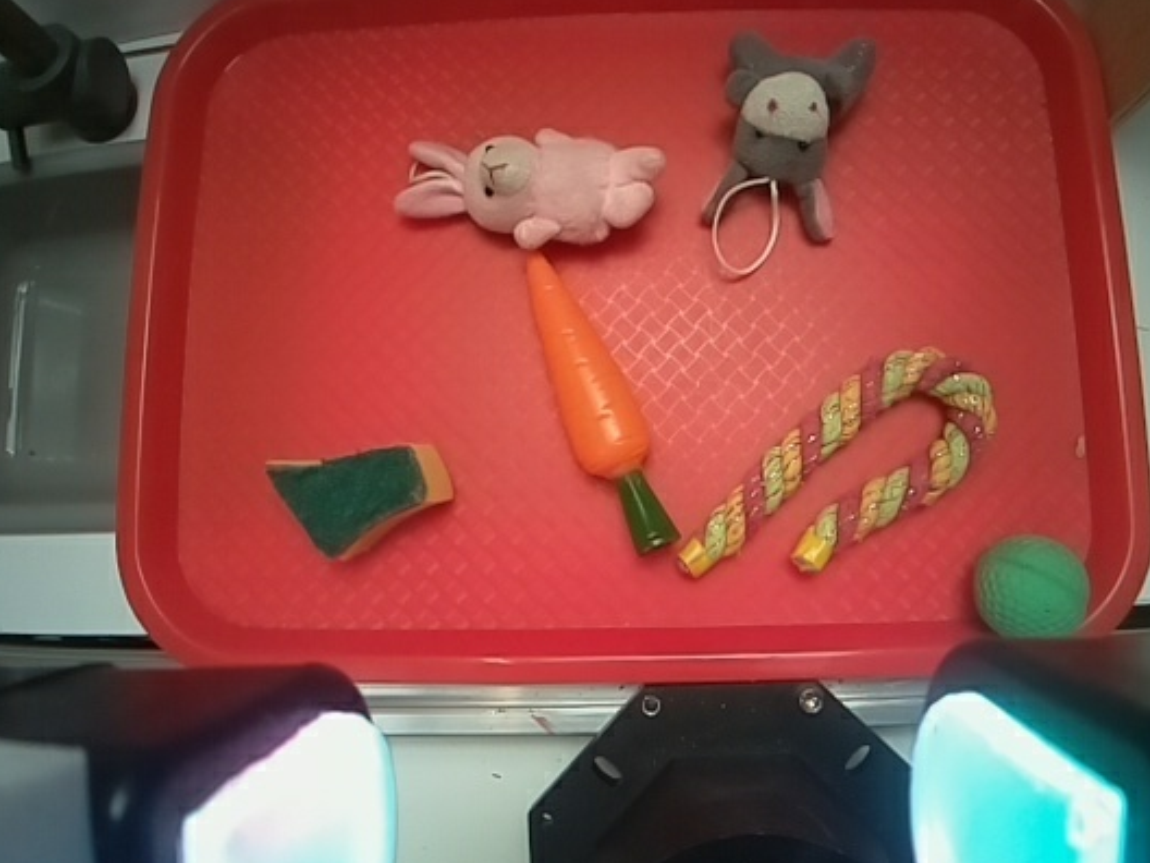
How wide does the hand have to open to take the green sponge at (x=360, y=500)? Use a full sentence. The green sponge at (x=360, y=500) is roughly 3.7 cm across.
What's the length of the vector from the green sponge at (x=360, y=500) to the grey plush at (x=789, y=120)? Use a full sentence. From the green sponge at (x=360, y=500) to the grey plush at (x=789, y=120) it is 21.9 cm.
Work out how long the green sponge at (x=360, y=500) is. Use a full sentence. The real-world length of the green sponge at (x=360, y=500) comes to approximately 6.2 cm.
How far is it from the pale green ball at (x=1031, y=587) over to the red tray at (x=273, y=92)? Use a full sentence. The 3D distance between the pale green ball at (x=1031, y=587) and the red tray at (x=273, y=92) comes to 39.3 cm.
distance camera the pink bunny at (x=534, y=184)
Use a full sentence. The distance from the camera to the pink bunny at (x=534, y=184) is 28.0 cm.
